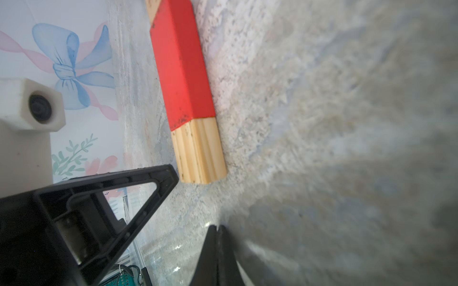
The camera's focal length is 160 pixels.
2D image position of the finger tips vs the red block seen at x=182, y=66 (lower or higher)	lower
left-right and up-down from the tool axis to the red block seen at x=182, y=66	0.018 metres to the left, then 0.084 metres up
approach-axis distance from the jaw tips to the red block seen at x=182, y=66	0.020 metres
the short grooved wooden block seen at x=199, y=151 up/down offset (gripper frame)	0.050 metres up
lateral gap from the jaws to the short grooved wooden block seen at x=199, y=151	0.010 metres to the left
